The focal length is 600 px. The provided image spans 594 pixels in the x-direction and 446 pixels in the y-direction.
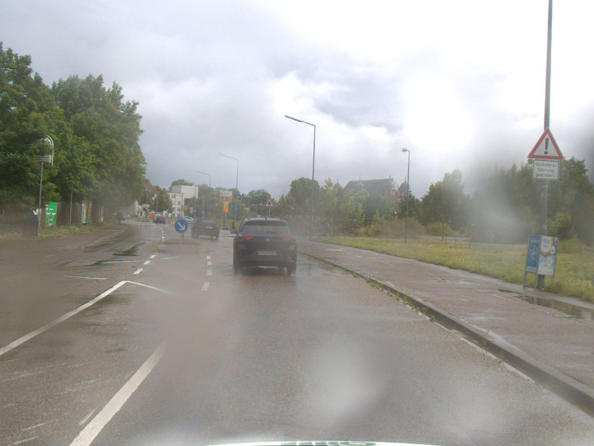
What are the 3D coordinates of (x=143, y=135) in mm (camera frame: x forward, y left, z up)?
(59537, 15299, 8327)

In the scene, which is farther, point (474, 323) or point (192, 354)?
point (474, 323)

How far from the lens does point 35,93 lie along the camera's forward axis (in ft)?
107

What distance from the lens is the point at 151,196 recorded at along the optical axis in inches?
1004

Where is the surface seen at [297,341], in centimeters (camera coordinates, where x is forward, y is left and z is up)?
(785, -1, -148)

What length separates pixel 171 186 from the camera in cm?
2575

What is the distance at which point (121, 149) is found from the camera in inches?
2184

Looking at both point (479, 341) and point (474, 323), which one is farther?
point (474, 323)

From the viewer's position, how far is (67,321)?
9.16 metres

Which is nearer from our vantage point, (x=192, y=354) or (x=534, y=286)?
(x=192, y=354)

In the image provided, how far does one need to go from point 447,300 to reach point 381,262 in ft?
35.2

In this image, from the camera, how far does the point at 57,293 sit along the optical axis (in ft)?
41.2

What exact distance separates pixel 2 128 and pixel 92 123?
18.3 metres

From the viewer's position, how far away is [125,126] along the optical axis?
59.4 m

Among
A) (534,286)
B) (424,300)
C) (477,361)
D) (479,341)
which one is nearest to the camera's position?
(477,361)

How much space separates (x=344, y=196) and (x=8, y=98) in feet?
144

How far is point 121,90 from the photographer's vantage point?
57648mm

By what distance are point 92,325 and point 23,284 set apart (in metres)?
6.08

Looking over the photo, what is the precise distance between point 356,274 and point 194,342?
1023 centimetres

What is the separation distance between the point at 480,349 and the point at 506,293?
6462 millimetres

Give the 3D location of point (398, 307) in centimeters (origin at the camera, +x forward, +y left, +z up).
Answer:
(1113, -189, -150)

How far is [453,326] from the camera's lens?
915 cm

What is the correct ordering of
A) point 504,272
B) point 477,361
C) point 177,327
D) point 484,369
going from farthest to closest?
1. point 504,272
2. point 177,327
3. point 477,361
4. point 484,369
